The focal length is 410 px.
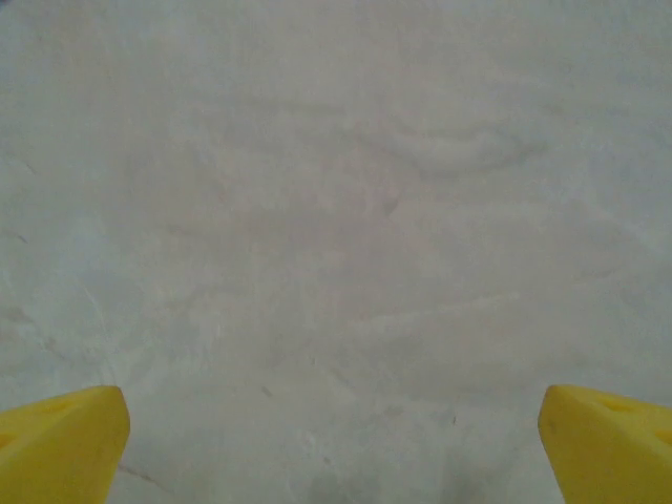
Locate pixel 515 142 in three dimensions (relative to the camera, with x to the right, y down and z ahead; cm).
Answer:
(8.9, -5.3, 19.6)

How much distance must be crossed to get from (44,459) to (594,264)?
0.588 feet

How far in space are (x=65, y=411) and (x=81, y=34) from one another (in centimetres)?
25.4

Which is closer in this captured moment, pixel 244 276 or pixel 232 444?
pixel 232 444

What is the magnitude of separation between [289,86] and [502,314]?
156 mm

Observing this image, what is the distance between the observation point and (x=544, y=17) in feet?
0.852

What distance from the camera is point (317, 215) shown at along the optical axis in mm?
172

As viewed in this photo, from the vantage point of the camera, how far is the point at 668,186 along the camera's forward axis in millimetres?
182

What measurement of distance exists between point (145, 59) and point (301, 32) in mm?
92

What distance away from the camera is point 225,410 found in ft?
0.426

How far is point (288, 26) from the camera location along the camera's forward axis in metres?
0.251

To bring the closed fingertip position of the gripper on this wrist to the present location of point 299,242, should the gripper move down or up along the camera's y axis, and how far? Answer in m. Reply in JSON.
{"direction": "up", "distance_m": 0.040}

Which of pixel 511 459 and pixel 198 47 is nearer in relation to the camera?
pixel 511 459

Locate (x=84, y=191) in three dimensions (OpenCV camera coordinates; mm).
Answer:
(-107, -27, 178)

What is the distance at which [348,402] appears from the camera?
13.1 centimetres

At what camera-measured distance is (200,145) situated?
19.4cm

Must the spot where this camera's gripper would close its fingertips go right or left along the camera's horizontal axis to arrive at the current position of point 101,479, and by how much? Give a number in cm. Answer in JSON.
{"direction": "left", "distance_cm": 4.8}

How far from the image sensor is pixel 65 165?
187 mm

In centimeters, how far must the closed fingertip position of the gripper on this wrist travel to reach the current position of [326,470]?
4.0

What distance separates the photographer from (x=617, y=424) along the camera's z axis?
0.070 metres

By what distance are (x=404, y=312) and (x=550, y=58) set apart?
0.188 metres

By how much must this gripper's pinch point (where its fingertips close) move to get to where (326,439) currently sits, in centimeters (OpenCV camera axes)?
(-0.2, 2.2, 3.2)

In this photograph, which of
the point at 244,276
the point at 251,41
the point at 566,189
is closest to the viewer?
the point at 244,276

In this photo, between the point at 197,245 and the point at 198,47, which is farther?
the point at 198,47

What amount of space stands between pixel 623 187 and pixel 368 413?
152mm

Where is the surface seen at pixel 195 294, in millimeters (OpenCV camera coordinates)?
(-49, 15, 152)

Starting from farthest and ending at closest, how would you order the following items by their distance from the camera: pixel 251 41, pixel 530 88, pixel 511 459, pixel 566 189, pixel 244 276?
pixel 251 41, pixel 530 88, pixel 566 189, pixel 244 276, pixel 511 459
